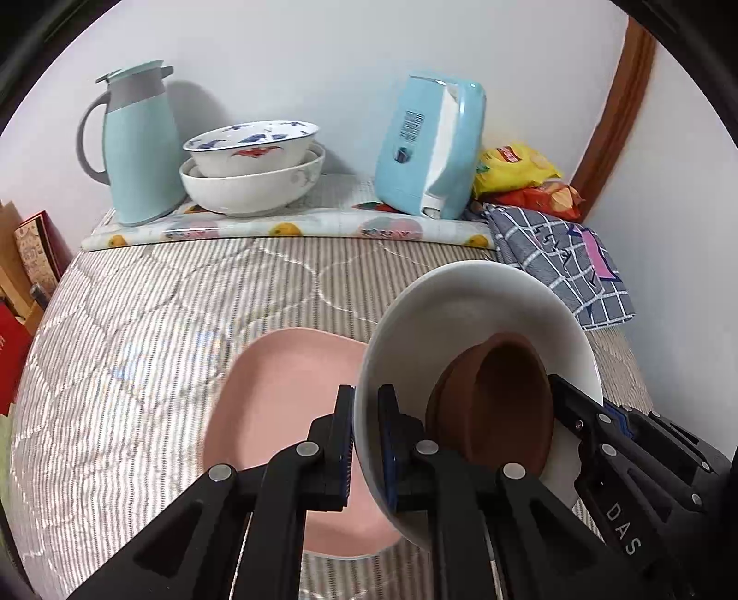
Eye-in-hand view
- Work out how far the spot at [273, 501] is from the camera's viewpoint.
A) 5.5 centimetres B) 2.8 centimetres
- A) 5.5 centimetres
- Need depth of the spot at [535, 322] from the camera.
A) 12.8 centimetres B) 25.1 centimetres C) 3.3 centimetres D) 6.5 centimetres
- A) 12.8 centimetres
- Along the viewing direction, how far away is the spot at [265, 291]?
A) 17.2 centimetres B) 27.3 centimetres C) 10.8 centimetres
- B) 27.3 centimetres
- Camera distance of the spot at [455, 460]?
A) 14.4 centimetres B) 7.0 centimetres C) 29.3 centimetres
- B) 7.0 centimetres
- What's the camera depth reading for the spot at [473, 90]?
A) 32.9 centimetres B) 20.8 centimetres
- B) 20.8 centimetres
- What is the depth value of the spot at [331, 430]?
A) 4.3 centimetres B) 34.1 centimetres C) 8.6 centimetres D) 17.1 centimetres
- C) 8.6 centimetres
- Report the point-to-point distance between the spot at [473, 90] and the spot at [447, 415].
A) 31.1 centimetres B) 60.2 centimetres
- A) 31.1 centimetres
